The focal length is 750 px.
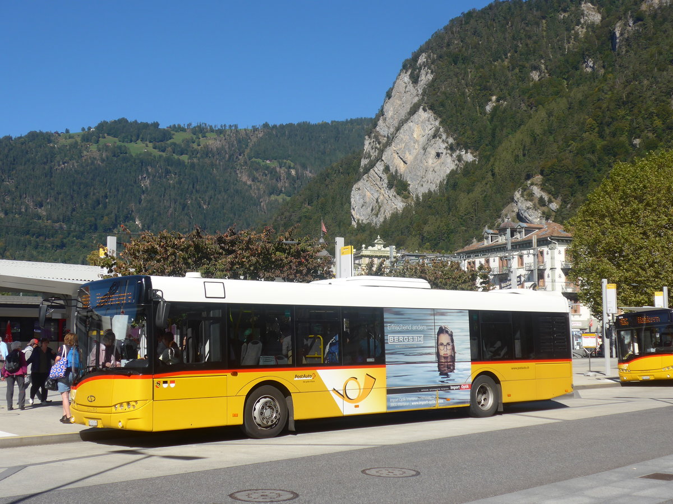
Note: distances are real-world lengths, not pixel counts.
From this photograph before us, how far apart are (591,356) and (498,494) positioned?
5656 centimetres

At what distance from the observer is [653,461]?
1005cm

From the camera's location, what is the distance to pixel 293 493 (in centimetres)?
798

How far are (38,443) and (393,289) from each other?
23.6 feet

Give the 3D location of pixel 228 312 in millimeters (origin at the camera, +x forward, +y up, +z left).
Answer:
(12602, -1013, 1814)

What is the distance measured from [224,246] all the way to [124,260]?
4807 mm

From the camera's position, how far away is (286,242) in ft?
87.7

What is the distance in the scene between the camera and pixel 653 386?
2764 cm

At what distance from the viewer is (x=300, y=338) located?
13.6m

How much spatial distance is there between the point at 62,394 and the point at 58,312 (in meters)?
11.7

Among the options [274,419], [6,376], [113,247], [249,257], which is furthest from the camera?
[113,247]

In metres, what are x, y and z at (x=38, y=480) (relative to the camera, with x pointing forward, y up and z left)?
(8.69, -2.65, 3.45)

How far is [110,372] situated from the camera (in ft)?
38.4

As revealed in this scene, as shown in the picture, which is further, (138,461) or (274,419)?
(274,419)

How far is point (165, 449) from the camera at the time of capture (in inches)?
463

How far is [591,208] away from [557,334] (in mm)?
34621

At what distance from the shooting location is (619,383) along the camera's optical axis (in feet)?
92.6

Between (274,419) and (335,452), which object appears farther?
(274,419)

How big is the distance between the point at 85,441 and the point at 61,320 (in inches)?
973

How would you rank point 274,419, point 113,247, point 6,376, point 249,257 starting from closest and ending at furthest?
point 274,419 < point 6,376 < point 249,257 < point 113,247

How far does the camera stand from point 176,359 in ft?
39.0

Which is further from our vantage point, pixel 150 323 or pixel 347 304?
pixel 347 304

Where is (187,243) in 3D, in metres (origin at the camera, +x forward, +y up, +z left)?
(29.91, 0.32, 5.96)
